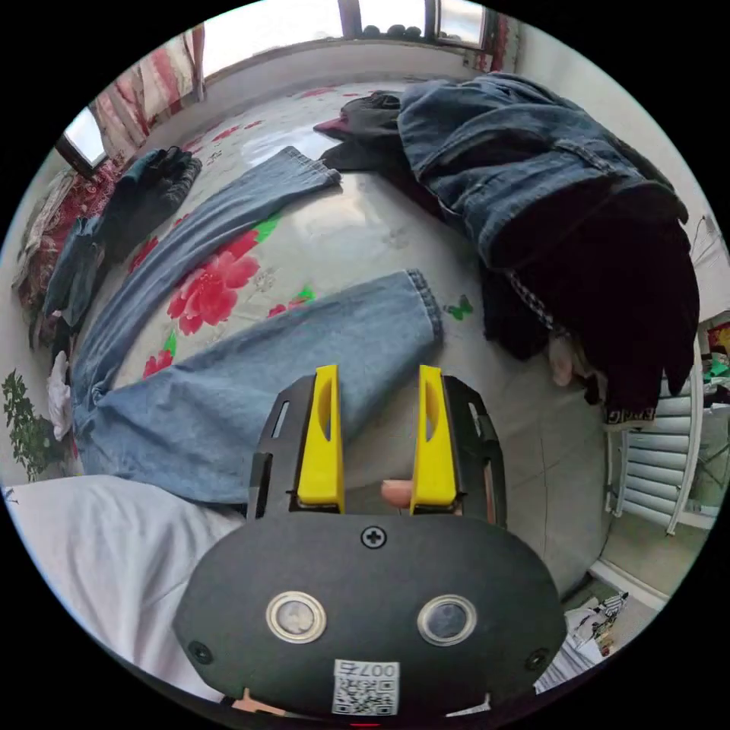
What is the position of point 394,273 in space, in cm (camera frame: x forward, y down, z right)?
(24.4, -12.0, 3.7)

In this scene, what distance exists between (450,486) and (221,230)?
457 millimetres

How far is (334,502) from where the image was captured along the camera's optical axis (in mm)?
60

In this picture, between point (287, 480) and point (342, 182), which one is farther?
point (342, 182)

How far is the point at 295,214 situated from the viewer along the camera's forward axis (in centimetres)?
27.6

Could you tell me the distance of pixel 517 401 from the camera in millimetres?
214

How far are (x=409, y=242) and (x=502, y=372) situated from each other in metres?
0.20

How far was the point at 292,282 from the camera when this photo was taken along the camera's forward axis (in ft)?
0.83

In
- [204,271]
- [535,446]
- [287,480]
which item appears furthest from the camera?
[204,271]

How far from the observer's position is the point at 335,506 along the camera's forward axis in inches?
2.38

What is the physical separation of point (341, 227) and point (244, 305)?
171 millimetres

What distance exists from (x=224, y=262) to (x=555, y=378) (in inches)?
19.82

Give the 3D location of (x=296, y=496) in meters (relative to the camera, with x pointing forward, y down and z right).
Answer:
(0.062, 0.041, -0.022)

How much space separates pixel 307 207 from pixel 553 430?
1.562 feet

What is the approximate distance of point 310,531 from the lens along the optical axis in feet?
0.15

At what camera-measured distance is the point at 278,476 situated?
0.217 feet

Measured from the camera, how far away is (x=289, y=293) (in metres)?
0.25

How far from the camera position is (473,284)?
0.785ft

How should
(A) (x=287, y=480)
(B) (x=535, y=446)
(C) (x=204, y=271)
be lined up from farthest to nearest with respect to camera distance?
(C) (x=204, y=271) > (B) (x=535, y=446) > (A) (x=287, y=480)

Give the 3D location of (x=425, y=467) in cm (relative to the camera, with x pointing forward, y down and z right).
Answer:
(6.8, 3.2, 2.1)

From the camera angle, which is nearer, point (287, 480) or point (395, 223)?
point (287, 480)

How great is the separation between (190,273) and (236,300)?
0.486 ft
